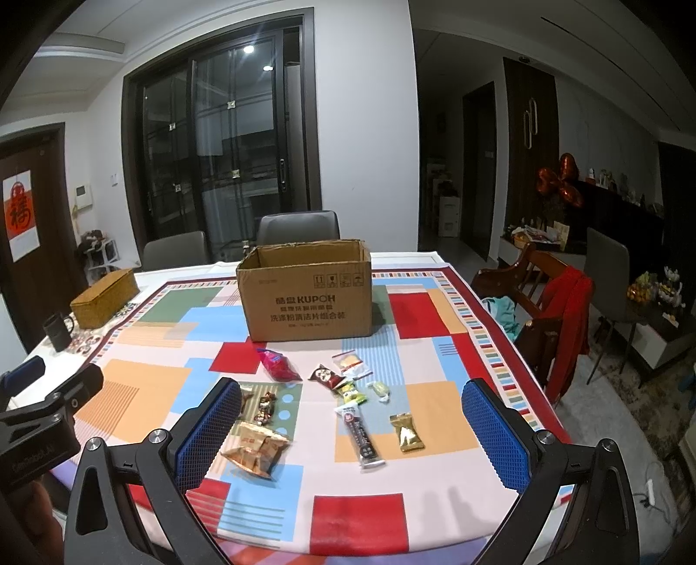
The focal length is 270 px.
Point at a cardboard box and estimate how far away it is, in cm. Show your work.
Pixel: (300, 291)
Endpoints: (240, 295), (371, 287)
Size in the image = √((371 - 240)² + (295 - 287)²) = 131 px
Actual size ≈ 22.9 cm
Distance from the camera = focal length · actual size / size in the image = 270 · 22.9 / 131 = 47.2 cm
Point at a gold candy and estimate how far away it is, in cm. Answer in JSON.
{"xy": [402, 422], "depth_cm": 32.5}
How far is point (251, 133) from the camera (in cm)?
142.0
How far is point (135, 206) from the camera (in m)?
1.529
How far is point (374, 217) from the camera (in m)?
1.597
